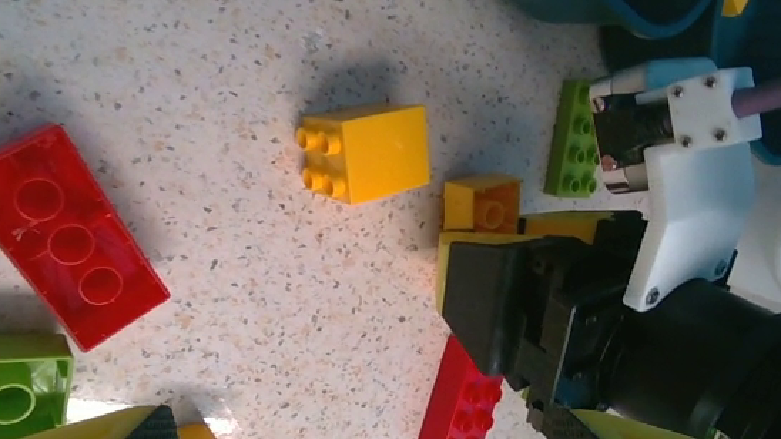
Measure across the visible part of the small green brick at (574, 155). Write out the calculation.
True span ≈ 6.3 cm
Edge pixels: (569, 197), (585, 82)
Span in the image = √((585 − 569)² + (197 − 82)²) = 116 px
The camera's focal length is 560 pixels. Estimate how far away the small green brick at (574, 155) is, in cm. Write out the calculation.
Distance = focal length × true span ÷ span in the image = 560 × 6.3 ÷ 116 = 30.4 cm
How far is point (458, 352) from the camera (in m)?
0.291
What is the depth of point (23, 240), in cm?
15.6
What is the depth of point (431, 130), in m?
0.259
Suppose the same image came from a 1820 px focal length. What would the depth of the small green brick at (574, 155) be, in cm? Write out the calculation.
Distance = focal length × true span ÷ span in the image = 1820 × 6.3 ÷ 116 = 98.8 cm
